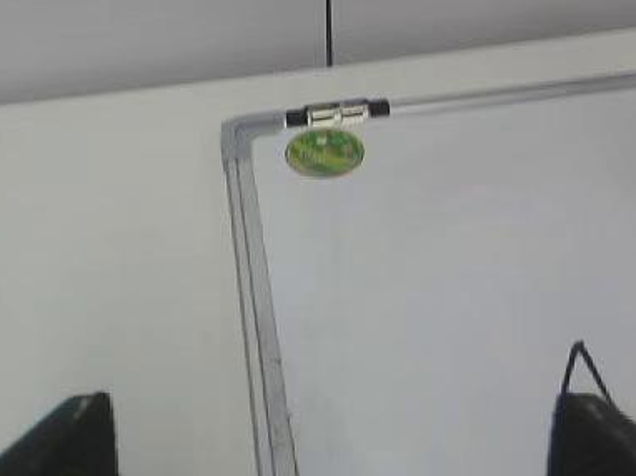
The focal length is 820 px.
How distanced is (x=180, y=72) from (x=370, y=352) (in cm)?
32.7

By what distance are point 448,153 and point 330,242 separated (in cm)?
11.7

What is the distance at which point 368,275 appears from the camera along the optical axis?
49.1 centimetres

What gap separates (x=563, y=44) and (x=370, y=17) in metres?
0.157

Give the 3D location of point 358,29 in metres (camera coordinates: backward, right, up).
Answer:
(-0.671, 0.033, 0.171)

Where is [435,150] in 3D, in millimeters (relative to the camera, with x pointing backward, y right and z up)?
(-571, 82, 61)

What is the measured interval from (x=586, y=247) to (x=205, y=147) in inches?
10.56

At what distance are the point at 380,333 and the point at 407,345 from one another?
0.016 meters

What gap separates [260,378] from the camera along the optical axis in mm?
443

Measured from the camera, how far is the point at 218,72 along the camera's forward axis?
0.676 m

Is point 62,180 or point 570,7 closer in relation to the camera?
point 62,180

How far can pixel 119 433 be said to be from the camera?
1.390 feet

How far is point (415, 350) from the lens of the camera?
0.451 meters

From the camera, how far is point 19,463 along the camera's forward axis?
0.095m

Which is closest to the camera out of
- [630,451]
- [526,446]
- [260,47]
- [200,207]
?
[630,451]

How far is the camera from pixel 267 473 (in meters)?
0.404

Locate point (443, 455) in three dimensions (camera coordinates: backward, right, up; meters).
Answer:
(-0.406, 0.062, -0.107)

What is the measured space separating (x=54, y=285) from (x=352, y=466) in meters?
0.218

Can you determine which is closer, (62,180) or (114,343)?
(114,343)

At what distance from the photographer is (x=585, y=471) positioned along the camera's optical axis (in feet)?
0.343

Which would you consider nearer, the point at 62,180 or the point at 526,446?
the point at 526,446

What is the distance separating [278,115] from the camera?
1.969 feet

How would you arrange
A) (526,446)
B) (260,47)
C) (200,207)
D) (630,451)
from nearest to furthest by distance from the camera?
(630,451), (526,446), (200,207), (260,47)
